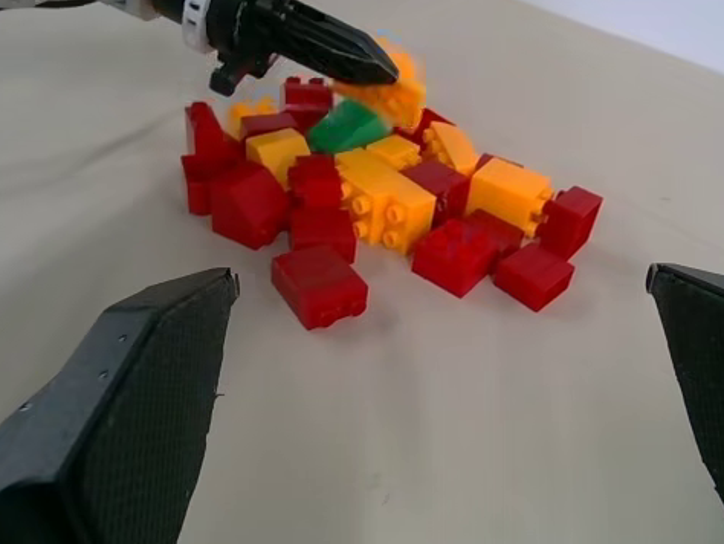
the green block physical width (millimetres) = 42
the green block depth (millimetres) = 351
